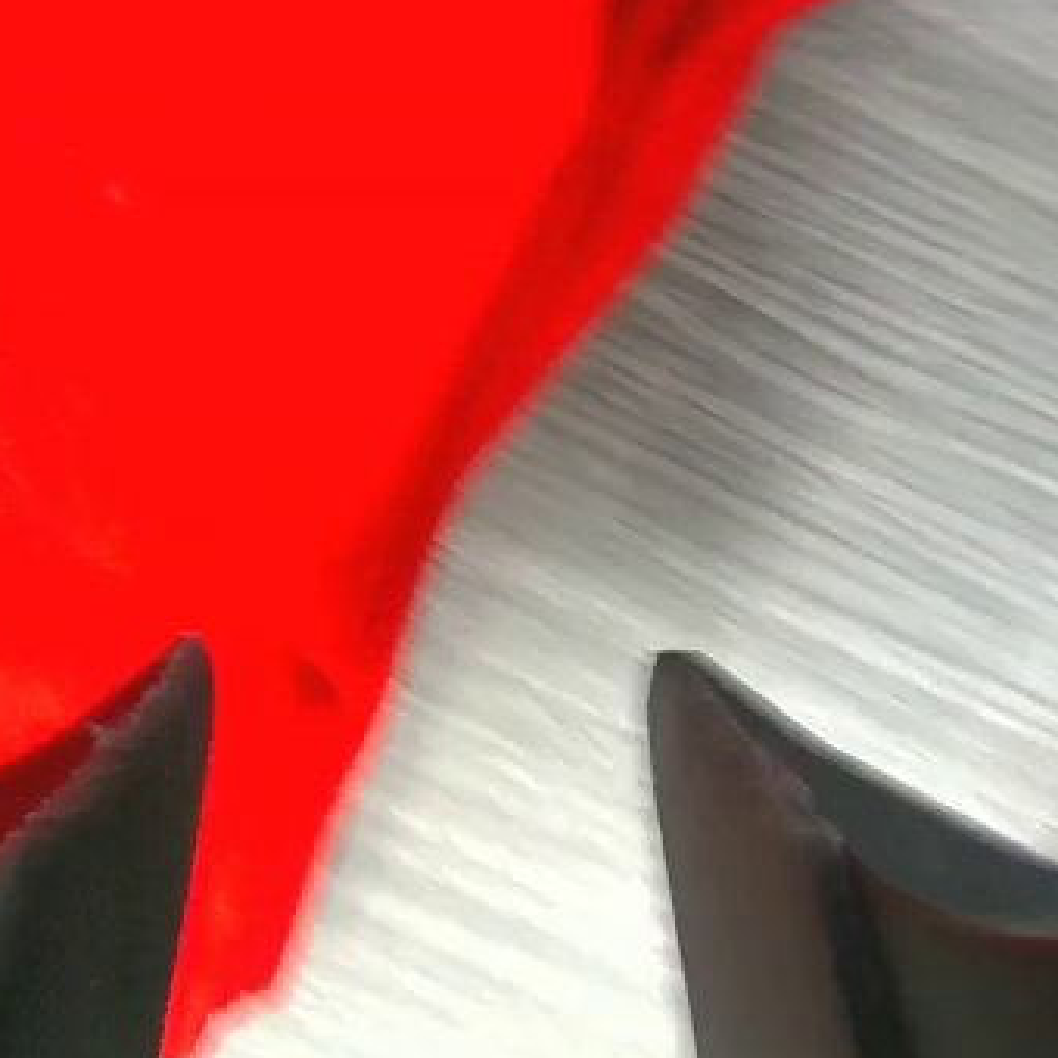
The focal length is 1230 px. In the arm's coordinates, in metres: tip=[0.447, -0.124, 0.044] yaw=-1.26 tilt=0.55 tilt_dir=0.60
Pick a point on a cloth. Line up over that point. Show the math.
Cloth: pixel (45, 206)
Spot straight below the gripper: (475, 583)
Offset right in the image ≈ -0.052 m
Offset up in the image ≈ 0.054 m
Image right, in the arm's axes = (cos(yaw), sin(yaw)) = (cos(-1.26), sin(-1.26)) = (0.306, -0.952)
Image up, in the arm's axes = (-sin(yaw), cos(yaw)) = (0.952, 0.306)
Move = offset right · image right + offset up · image up = -0.052 · (0.306, -0.952) + 0.054 · (0.952, 0.306) = (0.035, 0.066) m
Goal = tip + move = (0.447, -0.124) + (0.035, 0.066) = (0.482, -0.058) m
Length of the move = √(0.035² + 0.066²) = 0.075 m
Lined up to begin with (within 0.02 m)? 0.075 ≥ 0.02, so no
